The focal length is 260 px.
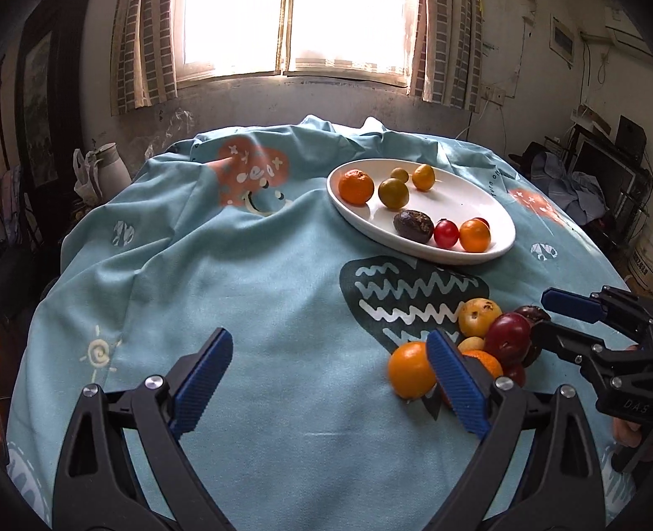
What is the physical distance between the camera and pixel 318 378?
6.31 inches

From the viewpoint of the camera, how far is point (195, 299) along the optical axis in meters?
0.192

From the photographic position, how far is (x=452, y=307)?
207mm

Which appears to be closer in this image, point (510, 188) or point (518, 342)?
point (518, 342)

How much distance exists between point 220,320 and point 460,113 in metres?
1.325

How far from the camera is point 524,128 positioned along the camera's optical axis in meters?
0.956

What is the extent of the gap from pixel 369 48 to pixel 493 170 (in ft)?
2.634

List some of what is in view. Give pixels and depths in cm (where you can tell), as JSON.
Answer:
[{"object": "white plate", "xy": [502, 211], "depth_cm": 29.4}, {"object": "orange", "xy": [412, 369], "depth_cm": 14.2}, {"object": "dark red plum", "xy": [508, 334], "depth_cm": 13.5}, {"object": "white jug", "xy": [112, 169]}, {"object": "blue printed cloth", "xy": [245, 265], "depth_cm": 22.9}]

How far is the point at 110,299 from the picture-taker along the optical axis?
16.8 cm

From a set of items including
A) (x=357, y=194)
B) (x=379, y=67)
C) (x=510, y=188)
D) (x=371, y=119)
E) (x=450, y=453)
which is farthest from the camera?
(x=379, y=67)

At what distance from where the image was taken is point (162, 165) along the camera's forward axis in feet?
1.038

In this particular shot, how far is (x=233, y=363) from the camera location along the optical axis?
16.1 cm

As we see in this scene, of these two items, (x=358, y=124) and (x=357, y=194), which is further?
(x=358, y=124)

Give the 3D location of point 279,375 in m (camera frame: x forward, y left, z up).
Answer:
(0.159, 0.032, -0.074)

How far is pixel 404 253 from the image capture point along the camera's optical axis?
23.3 cm

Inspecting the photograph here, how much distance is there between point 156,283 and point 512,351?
287mm

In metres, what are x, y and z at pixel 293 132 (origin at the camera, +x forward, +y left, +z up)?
(0.374, 0.055, 0.215)

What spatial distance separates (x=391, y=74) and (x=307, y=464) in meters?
1.217
